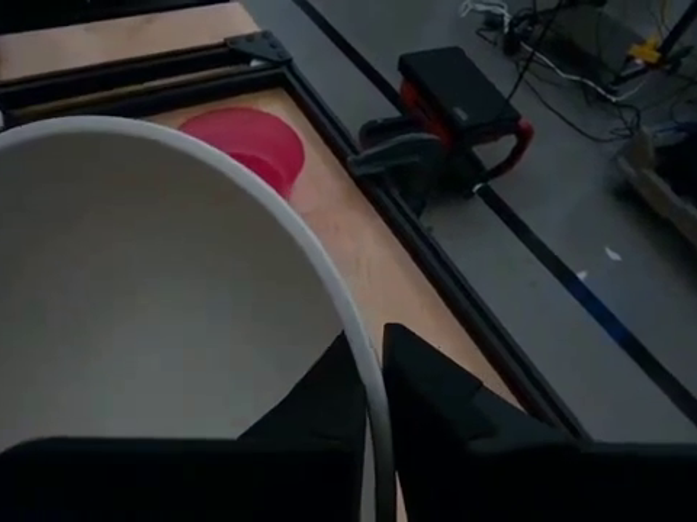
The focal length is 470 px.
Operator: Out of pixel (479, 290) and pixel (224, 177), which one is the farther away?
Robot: Comparing pixel (224, 177) and pixel (479, 290), the more distant object is pixel (479, 290).
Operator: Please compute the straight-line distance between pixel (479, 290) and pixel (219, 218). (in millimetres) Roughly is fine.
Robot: Measured in 3D, the distance from pixel (479, 290) to pixel (219, 218) is 1396 mm.
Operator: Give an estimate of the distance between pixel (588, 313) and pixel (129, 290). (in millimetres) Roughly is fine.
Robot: A straight line from pixel (588, 313) to pixel (129, 290) would be 1558 mm long.
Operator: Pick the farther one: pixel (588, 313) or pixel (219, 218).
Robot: From the camera's viewpoint, the farther of pixel (588, 313) and pixel (219, 218) is pixel (588, 313).
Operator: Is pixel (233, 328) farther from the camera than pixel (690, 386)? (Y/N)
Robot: N
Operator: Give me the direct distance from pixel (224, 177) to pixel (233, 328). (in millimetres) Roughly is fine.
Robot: The 3D distance between pixel (224, 177) and pixel (233, 328) comes to 53 mm.
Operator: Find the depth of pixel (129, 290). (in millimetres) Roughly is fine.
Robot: By my estimate, pixel (129, 290) is 138 mm from the camera.
